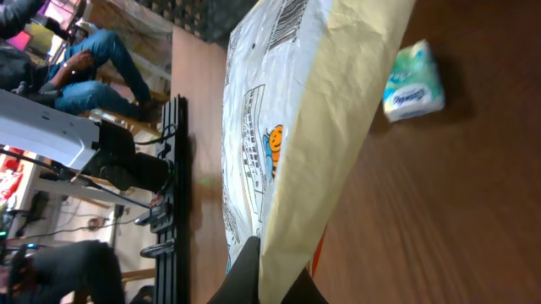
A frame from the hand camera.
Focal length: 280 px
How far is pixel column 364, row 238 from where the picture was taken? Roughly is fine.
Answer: Approx. 11 in.
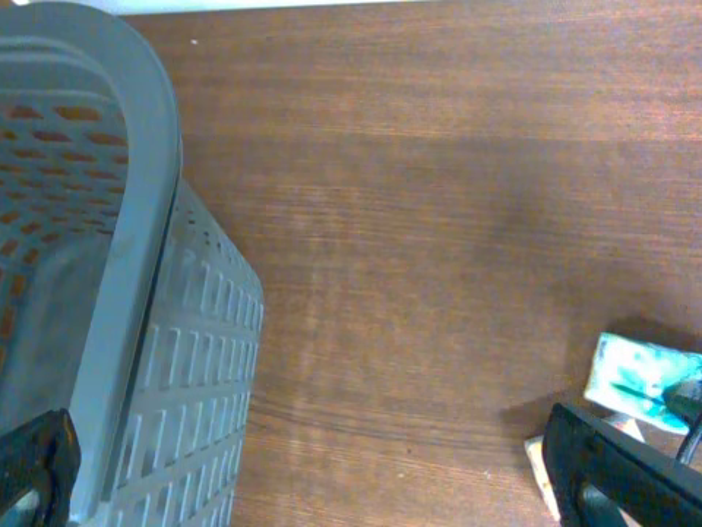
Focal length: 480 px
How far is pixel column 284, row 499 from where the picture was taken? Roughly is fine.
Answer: Approx. 15 in.
